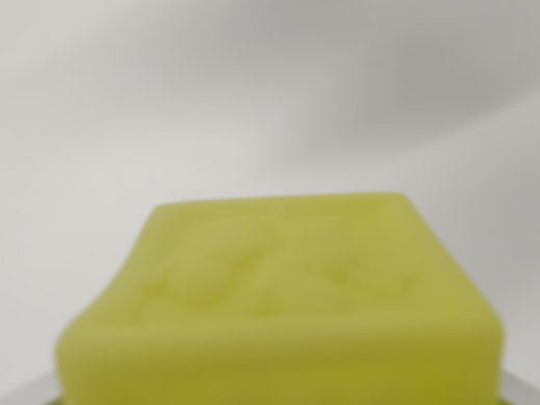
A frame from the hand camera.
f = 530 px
Q1. How far from pixel (159, 116) is pixel (409, 140)?
1. 0.118 m
2. 0.215 m
3. 0.064 m
A1. 1.

Q2. Along the viewing direction, how far away is pixel (107, 55)?
1. 0.106 m
2. 0.363 m
3. 0.241 m
4. 0.160 m
A2. 3.

Q3. How far does the camera sit from pixel (320, 192)?
1. 0.254 m
2. 0.133 m
3. 0.069 m
4. 0.036 m
A3. 1.

Q4. Pixel (17, 214) and pixel (9, 341): distance?
1. 0.644 m
2. 0.310 m
3. 0.072 m
4. 0.150 m
A4. 3.

Q5. How far is pixel (107, 55) from pixel (70, 167)?
1. 0.057 m
2. 0.162 m
3. 0.034 m
4. 0.096 m
A5. 1.

Q6. Camera-to-pixel (9, 341) range?
1. 0.137 m
2. 0.065 m
3. 0.288 m
A6. 3.

Q7. please estimate depth for pixel (409, 140)
1. 0.456 m
2. 0.070 m
3. 0.245 m
4. 0.131 m
A7. 3.

Q8. How far does the camera sit from pixel (159, 116)?
1. 0.481 m
2. 1.802 m
3. 0.931 m
4. 0.248 m
A8. 4.

